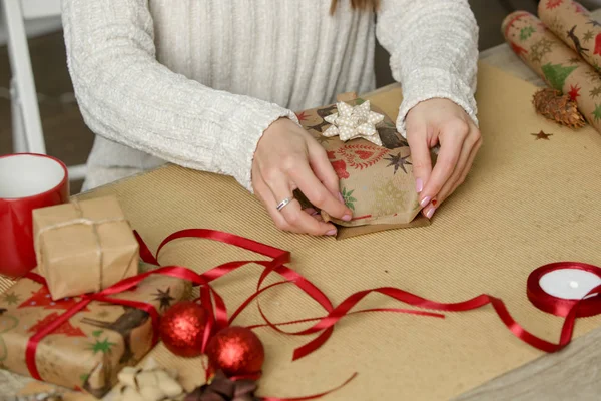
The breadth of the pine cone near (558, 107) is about 0.04 m.
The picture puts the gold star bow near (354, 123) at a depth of 1.49 m.
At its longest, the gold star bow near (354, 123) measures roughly 0.07 m.
